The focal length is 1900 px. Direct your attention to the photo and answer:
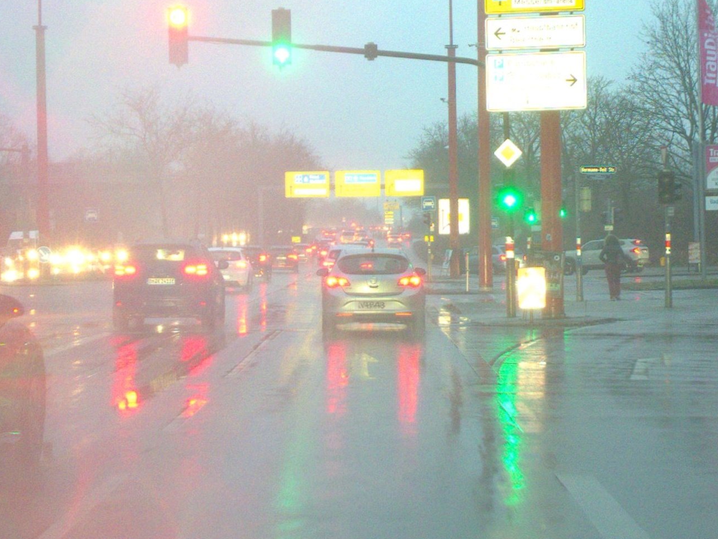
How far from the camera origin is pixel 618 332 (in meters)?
36.0

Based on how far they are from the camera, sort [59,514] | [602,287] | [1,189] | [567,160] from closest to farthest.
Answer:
[59,514] < [602,287] < [567,160] < [1,189]

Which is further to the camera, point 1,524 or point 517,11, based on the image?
point 517,11

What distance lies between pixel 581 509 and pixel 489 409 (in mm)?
3355

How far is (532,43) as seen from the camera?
37874 millimetres

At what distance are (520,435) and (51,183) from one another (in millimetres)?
39066

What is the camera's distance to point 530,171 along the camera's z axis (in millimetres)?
38009

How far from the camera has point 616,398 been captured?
123ft

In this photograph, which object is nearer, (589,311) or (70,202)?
(589,311)

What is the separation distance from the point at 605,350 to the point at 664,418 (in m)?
1.77

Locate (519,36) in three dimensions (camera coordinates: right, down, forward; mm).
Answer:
(3192, -4599, 37919)

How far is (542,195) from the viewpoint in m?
38.0

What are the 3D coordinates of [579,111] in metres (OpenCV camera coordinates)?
(4.61, -3.28, 39.69)

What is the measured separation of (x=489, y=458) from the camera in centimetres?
3616

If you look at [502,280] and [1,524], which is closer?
[1,524]

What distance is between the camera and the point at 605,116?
37.7m

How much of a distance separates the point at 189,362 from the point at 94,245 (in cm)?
3912

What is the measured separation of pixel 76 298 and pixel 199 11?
115ft

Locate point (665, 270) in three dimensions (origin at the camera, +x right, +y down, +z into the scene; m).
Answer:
(6.09, 0.01, 37.71)

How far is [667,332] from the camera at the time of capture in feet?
124

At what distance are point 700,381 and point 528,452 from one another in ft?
17.6

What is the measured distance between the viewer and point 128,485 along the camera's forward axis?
12.3 meters

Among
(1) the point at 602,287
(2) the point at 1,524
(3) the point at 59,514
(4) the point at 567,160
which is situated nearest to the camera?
(2) the point at 1,524
